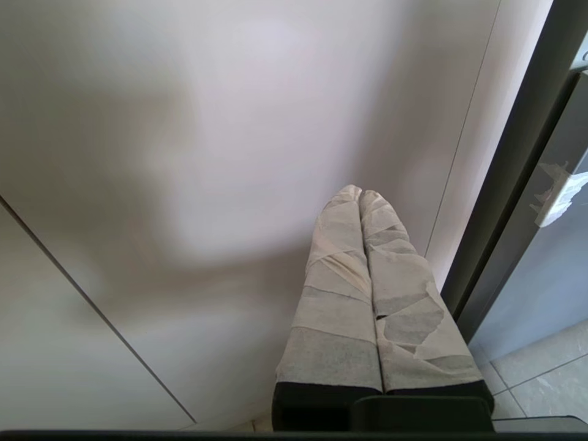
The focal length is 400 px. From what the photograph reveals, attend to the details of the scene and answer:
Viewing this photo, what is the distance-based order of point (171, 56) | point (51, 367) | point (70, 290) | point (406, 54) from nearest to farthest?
point (171, 56), point (406, 54), point (70, 290), point (51, 367)

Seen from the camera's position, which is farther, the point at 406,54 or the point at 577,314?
the point at 577,314

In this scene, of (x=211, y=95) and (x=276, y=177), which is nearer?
(x=211, y=95)

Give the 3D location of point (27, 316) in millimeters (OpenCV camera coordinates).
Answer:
(-294, 107, 465)

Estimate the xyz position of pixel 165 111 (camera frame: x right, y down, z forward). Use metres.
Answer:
(-0.104, -0.088, 0.336)

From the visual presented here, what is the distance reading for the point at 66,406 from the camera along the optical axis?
65.0cm

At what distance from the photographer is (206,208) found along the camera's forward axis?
0.42m

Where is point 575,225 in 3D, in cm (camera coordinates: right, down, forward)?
(41.1, 0.7, 55.5)

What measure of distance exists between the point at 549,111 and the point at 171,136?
428mm

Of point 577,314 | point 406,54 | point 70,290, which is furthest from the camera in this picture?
point 577,314

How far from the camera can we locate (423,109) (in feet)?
1.39

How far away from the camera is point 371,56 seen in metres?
0.36

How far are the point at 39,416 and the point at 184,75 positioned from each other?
0.61 m

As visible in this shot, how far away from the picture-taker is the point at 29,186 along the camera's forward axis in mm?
348

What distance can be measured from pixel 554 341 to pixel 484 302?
520mm

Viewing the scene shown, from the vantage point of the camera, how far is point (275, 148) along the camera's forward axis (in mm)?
397

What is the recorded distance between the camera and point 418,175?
1.634 feet

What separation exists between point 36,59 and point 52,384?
48.7cm

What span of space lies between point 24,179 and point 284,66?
232 mm

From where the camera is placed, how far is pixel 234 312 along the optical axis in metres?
0.59

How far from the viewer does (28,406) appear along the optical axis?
0.61m

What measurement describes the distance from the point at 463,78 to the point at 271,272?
0.33 meters

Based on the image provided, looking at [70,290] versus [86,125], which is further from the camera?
[70,290]
